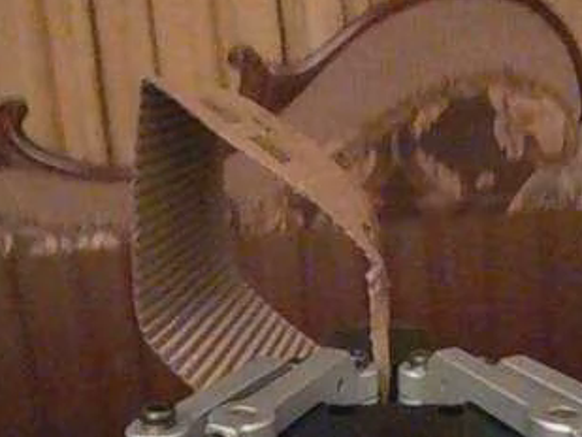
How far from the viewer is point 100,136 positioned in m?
2.307

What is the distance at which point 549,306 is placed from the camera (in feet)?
1.248

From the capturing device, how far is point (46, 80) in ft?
7.471

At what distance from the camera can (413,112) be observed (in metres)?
1.471

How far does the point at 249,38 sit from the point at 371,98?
70.2 cm

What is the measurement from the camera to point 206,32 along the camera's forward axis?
223.2 cm

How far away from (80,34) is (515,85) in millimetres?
1371

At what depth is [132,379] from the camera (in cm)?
34.4

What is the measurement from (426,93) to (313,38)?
80.9 cm

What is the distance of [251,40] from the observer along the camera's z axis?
7.202 ft

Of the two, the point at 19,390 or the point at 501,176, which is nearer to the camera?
the point at 19,390

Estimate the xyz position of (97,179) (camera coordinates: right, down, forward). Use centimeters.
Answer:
(-45.6, -9.4, 177.4)

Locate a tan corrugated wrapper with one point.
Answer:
(219, 262)

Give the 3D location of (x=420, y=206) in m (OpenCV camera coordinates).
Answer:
(0.259, -0.025, 1.451)

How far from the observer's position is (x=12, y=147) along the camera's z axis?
178.7 cm

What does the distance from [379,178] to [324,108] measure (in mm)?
286

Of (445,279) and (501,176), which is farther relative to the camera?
(501,176)
